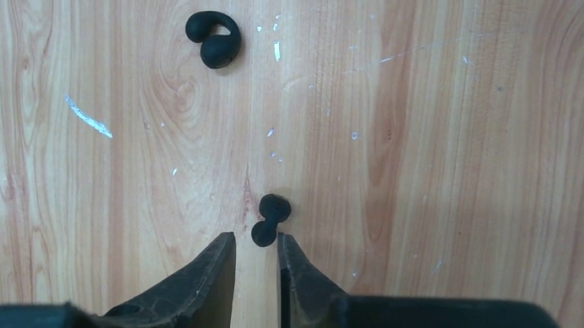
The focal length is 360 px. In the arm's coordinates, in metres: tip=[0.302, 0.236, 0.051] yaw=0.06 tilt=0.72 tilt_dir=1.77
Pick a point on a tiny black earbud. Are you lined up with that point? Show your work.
Tiny black earbud: at (221, 45)
Spot straight below the gripper: (262, 225)
Error right in the image ≈ -0.017 m
Error up in the image ≈ 0.084 m
Image right, in the arm's axes = (cos(yaw), sin(yaw)) = (cos(0.06), sin(0.06)) = (0.998, 0.060)
Image up, in the arm's axes = (-sin(yaw), cos(yaw)) = (-0.060, 0.998)
Move = error right × image right + error up × image up = -0.017 × (0.998, 0.060) + 0.084 × (-0.060, 0.998) = (-0.022, 0.083) m
Target = tip + move = (0.302, 0.236) + (-0.022, 0.083) = (0.280, 0.319) m
Length of the move = √((-0.022)² + 0.083²) = 0.086 m
Lined up (within 0.02 m)? 0.086 ≥ 0.02, so no
